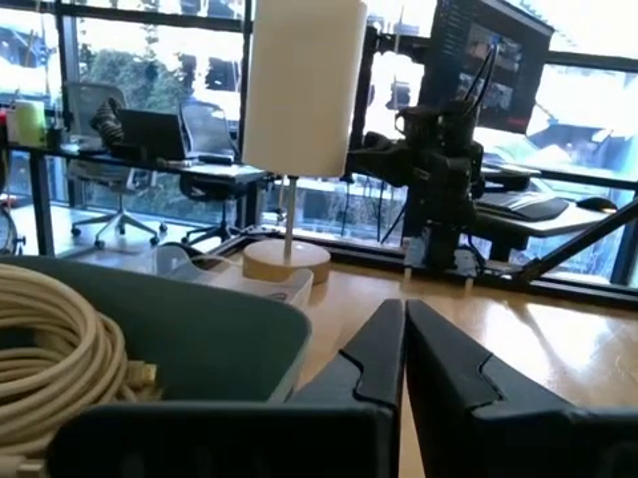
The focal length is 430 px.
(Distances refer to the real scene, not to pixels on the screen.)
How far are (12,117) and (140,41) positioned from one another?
1.627m

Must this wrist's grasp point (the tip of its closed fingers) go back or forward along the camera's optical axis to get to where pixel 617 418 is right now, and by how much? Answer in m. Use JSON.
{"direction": "back", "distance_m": 0.075}

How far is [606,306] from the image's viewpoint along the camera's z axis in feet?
2.248

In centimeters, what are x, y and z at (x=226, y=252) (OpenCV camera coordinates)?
(-15.7, 2.4, 76.2)

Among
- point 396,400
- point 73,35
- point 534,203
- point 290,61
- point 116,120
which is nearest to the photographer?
point 396,400

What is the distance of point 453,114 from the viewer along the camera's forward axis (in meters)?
0.632

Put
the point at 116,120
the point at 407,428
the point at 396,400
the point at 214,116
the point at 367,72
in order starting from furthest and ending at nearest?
the point at 214,116, the point at 116,120, the point at 367,72, the point at 407,428, the point at 396,400

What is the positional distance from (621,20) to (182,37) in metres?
3.353

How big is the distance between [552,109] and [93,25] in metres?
3.707

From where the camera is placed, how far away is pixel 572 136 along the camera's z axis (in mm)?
3244

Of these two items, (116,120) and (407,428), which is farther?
(116,120)

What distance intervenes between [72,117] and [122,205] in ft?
2.452

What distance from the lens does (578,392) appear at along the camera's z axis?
43.7cm

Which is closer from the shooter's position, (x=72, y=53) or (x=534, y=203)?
(x=534, y=203)

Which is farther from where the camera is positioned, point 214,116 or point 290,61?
point 214,116

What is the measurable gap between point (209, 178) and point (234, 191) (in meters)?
0.610

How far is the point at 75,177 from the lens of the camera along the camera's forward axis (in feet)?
11.263

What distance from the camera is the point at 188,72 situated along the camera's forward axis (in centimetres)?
353.9

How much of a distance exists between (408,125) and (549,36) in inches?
47.79

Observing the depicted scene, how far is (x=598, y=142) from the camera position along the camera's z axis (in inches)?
125.65

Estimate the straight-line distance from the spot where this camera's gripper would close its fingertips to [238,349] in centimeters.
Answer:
24.8

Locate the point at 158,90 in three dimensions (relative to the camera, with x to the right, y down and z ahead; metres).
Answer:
(-1.282, -1.196, 3.610)

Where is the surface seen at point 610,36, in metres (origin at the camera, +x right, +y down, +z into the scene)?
(2.202, -1.535, 3.039)

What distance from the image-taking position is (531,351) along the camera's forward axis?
1.699ft

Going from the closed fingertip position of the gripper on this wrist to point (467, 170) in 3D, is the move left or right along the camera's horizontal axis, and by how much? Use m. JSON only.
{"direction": "right", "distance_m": 0.211}

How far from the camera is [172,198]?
369.7cm

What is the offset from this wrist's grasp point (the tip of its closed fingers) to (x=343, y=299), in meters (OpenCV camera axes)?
(0.017, 0.068, 0.522)
